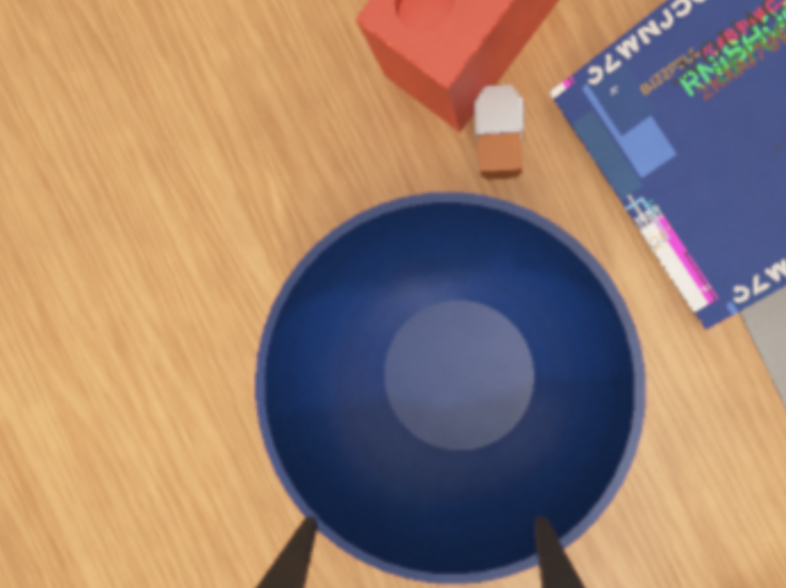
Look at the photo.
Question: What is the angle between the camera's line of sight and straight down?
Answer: 13 degrees

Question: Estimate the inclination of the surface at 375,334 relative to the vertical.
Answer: 52 degrees

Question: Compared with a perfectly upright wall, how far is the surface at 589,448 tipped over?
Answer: 27 degrees

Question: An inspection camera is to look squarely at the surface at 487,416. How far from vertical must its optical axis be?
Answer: 0 degrees

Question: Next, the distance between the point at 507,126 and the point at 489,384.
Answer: 9.6 centimetres

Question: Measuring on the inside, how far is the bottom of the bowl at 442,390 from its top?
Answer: 4.7 centimetres

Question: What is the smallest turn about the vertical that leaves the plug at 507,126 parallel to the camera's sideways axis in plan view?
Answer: 88 degrees

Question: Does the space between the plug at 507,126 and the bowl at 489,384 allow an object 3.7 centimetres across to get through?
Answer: no

